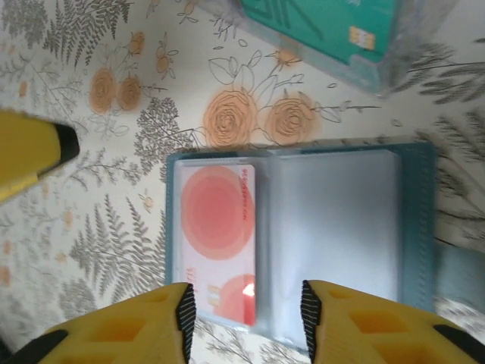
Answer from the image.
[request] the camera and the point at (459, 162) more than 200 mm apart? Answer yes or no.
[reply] No.
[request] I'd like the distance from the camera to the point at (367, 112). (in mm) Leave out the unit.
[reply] 137
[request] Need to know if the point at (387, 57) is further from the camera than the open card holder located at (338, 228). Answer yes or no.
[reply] No.
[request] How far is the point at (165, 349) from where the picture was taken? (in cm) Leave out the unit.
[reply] 6.3
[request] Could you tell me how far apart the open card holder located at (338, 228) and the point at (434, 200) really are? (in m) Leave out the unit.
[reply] 0.039
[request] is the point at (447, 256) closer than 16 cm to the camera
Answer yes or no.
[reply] Yes.
